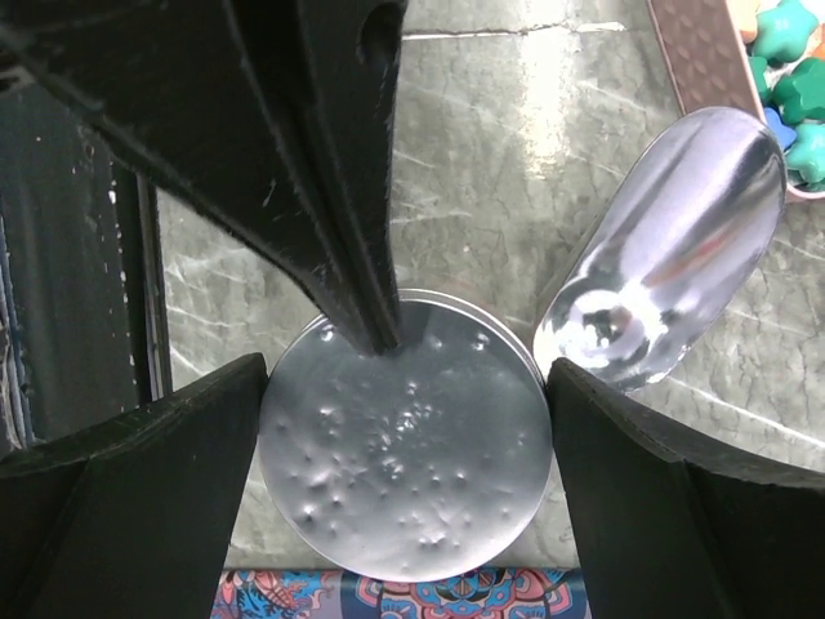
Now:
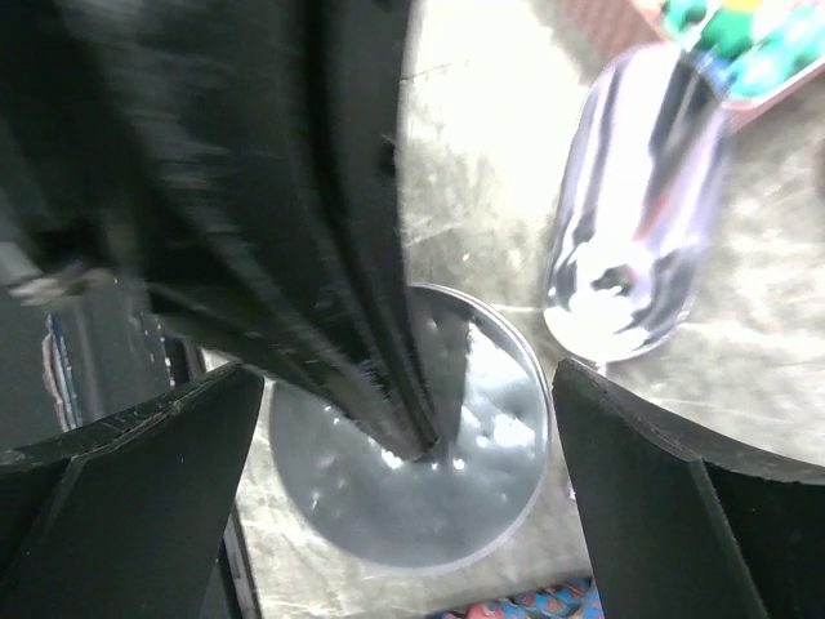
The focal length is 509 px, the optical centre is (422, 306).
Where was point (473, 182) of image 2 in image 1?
[494, 171]
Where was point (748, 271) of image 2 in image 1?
[731, 337]
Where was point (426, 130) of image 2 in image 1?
[458, 97]
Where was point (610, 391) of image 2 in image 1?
on the gripper
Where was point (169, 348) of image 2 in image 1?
[126, 261]
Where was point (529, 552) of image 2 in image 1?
hidden
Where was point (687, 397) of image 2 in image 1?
hidden
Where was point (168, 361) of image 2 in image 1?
[123, 274]
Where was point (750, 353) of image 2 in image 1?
[705, 412]
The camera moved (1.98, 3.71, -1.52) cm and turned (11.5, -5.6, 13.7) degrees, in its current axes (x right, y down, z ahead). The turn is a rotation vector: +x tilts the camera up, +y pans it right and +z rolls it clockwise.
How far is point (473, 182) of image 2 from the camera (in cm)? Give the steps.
Match in image 1: (494, 171)
Lens distortion: small
Corrected for the turn = (494, 171) rotated by (-11.5, 5.6, -13.7) degrees = (520, 255)
Shift in y = 255 − 182 = 73 px
Pixels from centre = 255 − 306 = -51 px
Depth = (focal length × move down − pixels from centre × move ahead) ÷ shift = (509 × 3.71 − (-51) × (-1.52)) ÷ 73 = (1888.39 − 77.52) ÷ 73 = 1810.87 ÷ 73 = 24.8 cm
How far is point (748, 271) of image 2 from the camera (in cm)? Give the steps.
Match in image 1: (731, 337)
Lens distortion: small
Corrected for the turn = (731, 337) rotated by (-11.5, 5.6, -13.7) degrees = (821, 359)
Shift in y = 359 − 271 = 88 px
Pixels from centre = 359 − 306 = 53 px
Depth = (focal length × move down − pixels from centre × move ahead) ÷ shift = (509 × 3.71 − 53 × (-1.52)) ÷ 88 = (1888.39 − (-80.56)) ÷ 88 = 1968.95 ÷ 88 = 22.4 cm
